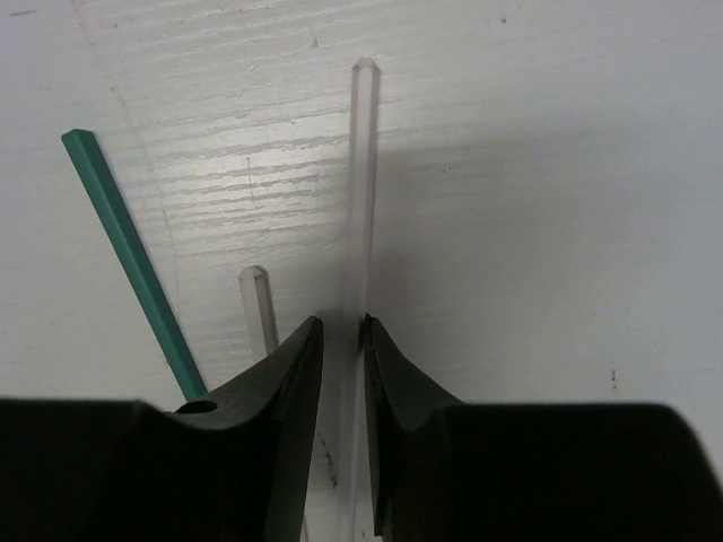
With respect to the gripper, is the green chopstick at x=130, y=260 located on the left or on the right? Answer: left
